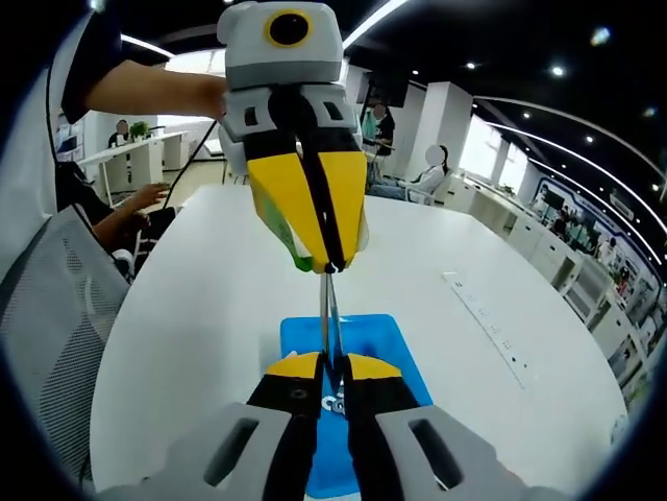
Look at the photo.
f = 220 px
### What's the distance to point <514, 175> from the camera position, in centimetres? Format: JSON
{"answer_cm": 396.8}

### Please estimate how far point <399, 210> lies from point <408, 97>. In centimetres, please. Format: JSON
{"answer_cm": 422.7}

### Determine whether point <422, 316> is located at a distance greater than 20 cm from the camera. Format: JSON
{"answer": true}

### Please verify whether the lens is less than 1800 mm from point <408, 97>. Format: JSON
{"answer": false}

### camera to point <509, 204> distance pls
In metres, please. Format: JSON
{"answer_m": 2.435}

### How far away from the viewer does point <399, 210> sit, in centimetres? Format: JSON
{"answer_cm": 72.4}

